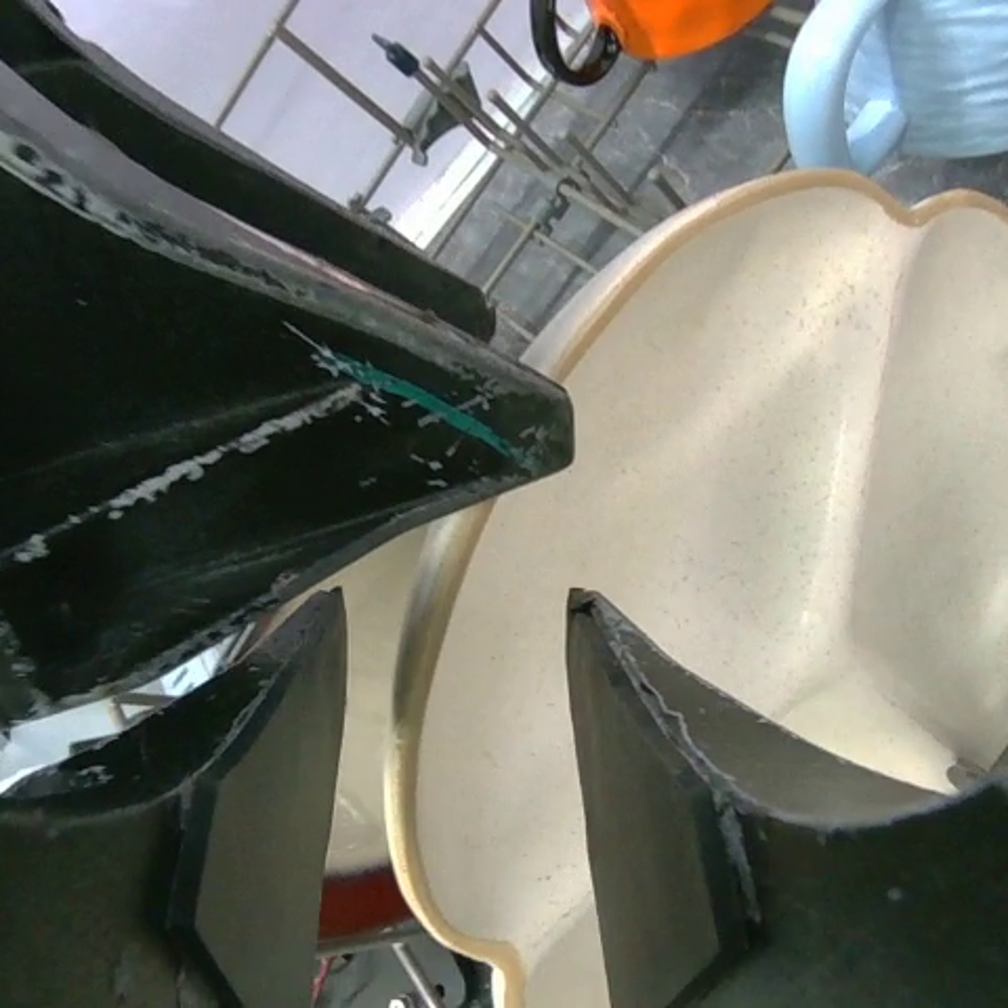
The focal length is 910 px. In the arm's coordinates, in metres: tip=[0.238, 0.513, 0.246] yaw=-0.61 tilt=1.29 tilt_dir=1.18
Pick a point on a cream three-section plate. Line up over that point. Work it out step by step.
Cream three-section plate: at (813, 505)
Going straight down, the gripper lands at: (456, 609)
Error right in the picture ≈ 0.036 m
Error up in the picture ≈ 0.035 m
Picture right, in the arm's axes = (cos(yaw), sin(yaw)) = (cos(-0.61), sin(-0.61)) = (0.820, -0.573)
Picture up, in the arm's axes = (-sin(yaw), cos(yaw)) = (0.573, 0.820)
Move = error right * picture right + error up * picture up = 0.036 * (0.820, -0.573) + 0.035 * (0.573, 0.820) = (0.050, 0.008) m
Goal = tip + move = (0.238, 0.513) + (0.050, 0.008) = (0.288, 0.521) m
Distance to move = sqrt(0.050^2 + 0.008^2) = 0.051 m
Lined up to begin with (within 0.02 m)? 0.051 >= 0.02, so no
